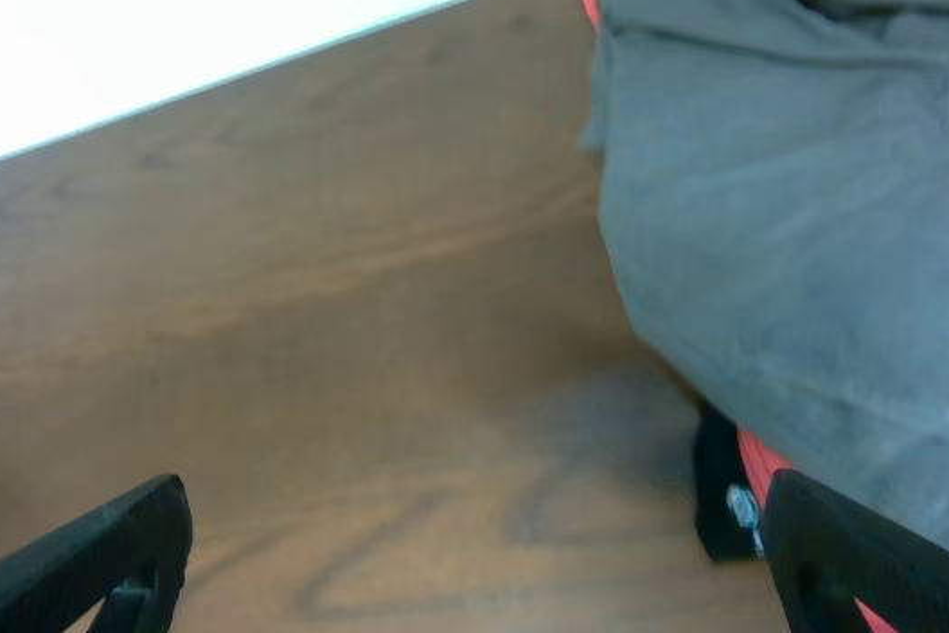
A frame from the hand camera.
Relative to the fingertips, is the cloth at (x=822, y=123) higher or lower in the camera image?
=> higher
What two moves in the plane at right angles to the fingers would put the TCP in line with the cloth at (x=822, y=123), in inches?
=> 9.3 inches to the right, 0.8 inches up
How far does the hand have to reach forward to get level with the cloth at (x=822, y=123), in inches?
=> 13.4 inches
